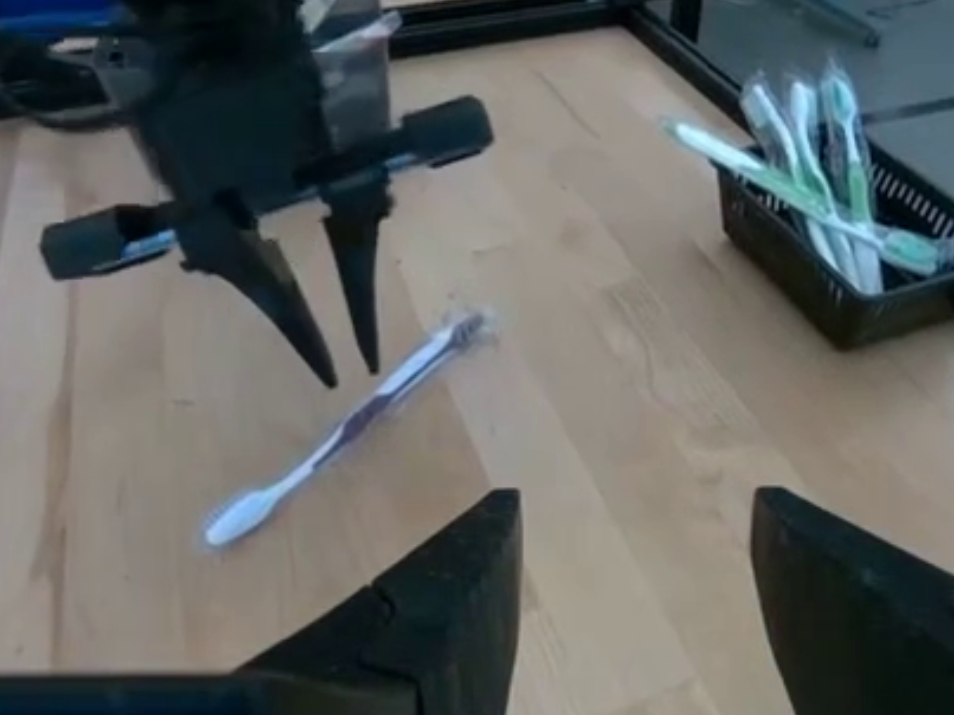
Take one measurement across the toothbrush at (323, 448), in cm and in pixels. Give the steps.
Physical size ≈ 18.7 cm
Opposite edges: (209, 540), (486, 318)
Apparent size = √((486 − 209)² + (540 − 318)²) = 355 px
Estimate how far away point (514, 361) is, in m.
0.422
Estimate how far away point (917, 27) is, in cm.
298.3
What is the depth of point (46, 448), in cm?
37.3
